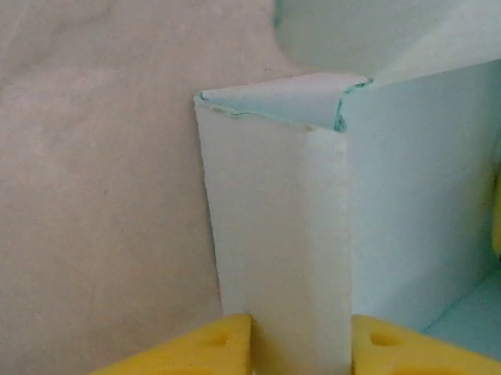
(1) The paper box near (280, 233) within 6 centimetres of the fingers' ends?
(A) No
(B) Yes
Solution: (B) Yes
